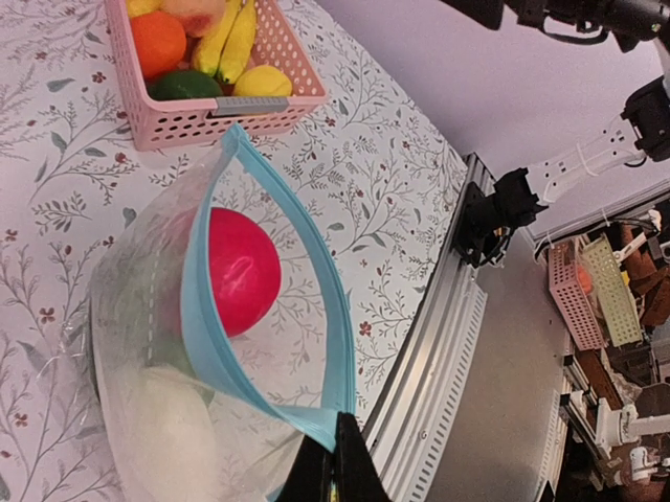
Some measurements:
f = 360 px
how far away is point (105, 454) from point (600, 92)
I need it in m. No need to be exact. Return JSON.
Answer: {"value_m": 0.93}
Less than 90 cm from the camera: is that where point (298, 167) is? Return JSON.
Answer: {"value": true}
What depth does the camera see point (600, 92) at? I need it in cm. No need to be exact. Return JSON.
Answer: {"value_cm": 54}
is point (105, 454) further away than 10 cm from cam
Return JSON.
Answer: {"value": true}
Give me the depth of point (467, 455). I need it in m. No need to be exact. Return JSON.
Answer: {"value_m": 0.42}
